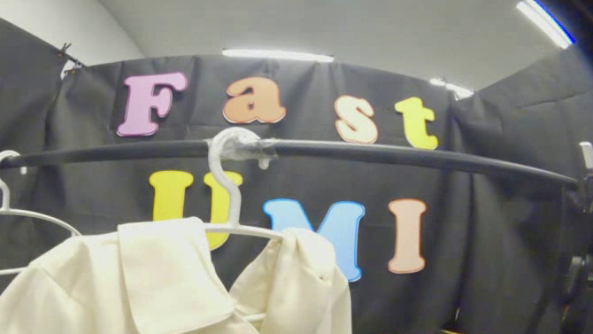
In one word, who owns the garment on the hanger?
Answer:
Unknown
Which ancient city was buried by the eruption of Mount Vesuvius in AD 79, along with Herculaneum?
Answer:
Pompeii
Between pixel <305, 236> and the cream shirt located at <170, 333>, what's closest to the camera? Reply in plain English.
Answer:
In the comparison between pixel <305, 236> and the cream shirt located at <170, 333>, the closer to the camera is the cream shirt located at <170, 333>.
Need the farther of pixel <319, 28> and pixel <143, 64> from the camera. Reply in plain English.
Answer:
For pixel <319, 28> versus pixel <143, 64>, the deeper object is pixel <319, 28>.
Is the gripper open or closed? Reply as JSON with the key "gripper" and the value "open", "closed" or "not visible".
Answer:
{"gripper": "not visible"}
At what distance from the camera does pixel <435, 146> appear? No need to be exact. Reply in plain English.
Answer:
The picture puts pixel <435, 146> at a depth of 1088 mm.
So how far is the cream shirt located at <170, 333> from the black rail located at <391, 153>? No need to be exact. Reply in plain English.
Answer:
The actual distance between the cream shirt located at <170, 333> and the black rail located at <391, 153> is close to 256 mm.
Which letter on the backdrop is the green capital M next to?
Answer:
The M is blue, beside the I.
